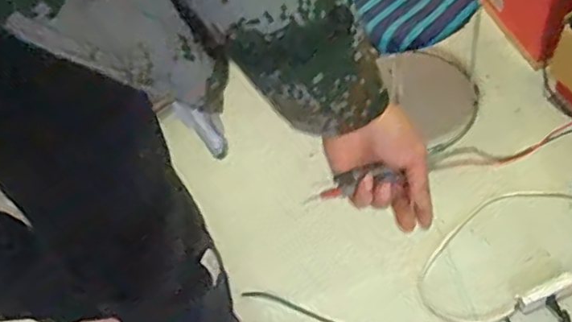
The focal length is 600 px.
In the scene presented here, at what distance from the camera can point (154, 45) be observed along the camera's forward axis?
396mm

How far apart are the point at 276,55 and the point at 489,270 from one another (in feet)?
2.842

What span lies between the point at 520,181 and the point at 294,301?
1.811 feet

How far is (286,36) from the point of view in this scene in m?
0.448

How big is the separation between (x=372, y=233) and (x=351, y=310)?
176 mm

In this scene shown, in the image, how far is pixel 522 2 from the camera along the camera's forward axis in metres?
1.407

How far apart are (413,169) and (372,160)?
0.131 feet

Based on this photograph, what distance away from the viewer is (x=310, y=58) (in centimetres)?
46.7

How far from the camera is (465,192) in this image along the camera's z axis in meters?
1.279

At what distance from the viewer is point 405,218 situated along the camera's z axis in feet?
1.861

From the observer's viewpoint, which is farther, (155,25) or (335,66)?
(335,66)

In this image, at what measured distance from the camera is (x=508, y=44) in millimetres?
1438

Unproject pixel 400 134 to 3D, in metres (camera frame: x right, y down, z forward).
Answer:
(0.106, -0.024, 0.548)

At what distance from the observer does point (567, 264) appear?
1.109 meters

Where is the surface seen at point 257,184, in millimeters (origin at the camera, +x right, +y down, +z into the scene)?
(-52, 53, 1311)

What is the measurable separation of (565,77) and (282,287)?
2.505 feet

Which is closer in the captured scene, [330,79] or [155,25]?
[155,25]

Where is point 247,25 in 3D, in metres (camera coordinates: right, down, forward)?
(-0.022, -0.091, 0.438)

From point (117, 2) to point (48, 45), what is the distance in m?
0.056

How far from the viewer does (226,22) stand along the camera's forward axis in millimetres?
440
